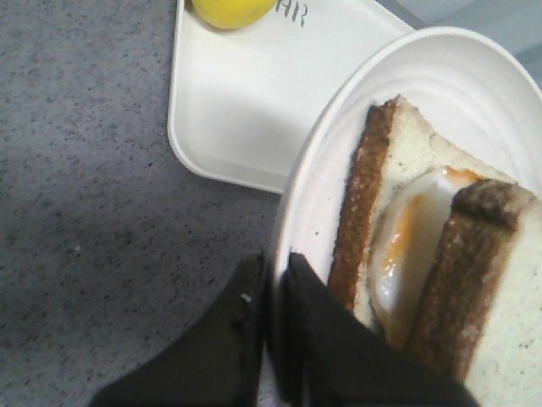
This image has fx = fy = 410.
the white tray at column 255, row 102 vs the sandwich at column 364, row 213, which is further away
white tray

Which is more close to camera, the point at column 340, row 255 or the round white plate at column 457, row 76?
point at column 340, row 255

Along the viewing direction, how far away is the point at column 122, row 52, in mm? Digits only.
289

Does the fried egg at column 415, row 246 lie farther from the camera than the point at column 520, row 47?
no

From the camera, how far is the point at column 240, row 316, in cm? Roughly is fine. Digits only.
8

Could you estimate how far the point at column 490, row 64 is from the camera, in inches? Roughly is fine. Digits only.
7

